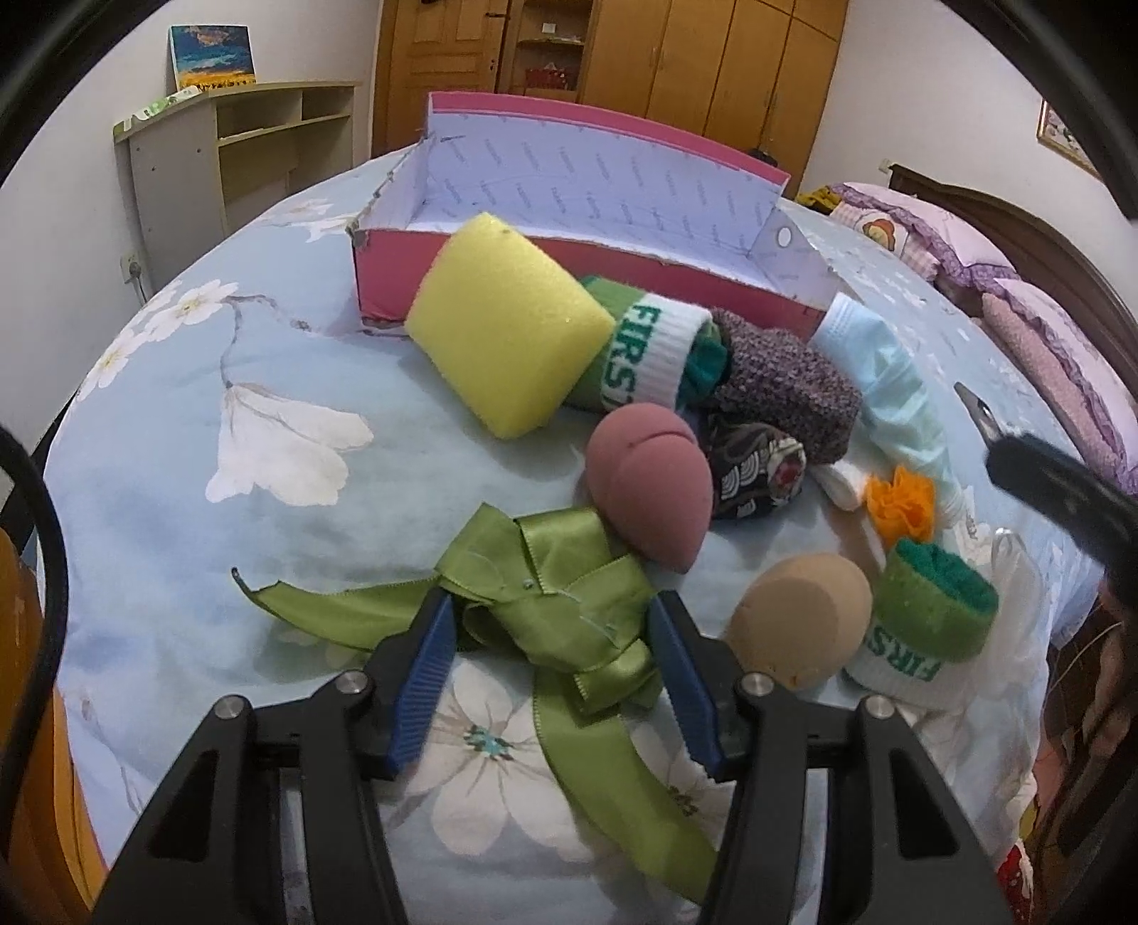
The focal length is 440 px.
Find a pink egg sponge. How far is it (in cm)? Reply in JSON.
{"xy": [651, 484], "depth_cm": 12.0}
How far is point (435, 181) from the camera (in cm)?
25.7
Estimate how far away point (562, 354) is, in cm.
13.0
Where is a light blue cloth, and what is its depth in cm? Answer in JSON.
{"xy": [890, 392], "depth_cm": 14.6}
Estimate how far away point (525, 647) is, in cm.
10.2
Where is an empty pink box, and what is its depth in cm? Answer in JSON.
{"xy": [688, 277], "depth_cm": 16.9}
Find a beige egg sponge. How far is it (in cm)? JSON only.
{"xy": [801, 616], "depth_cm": 10.3}
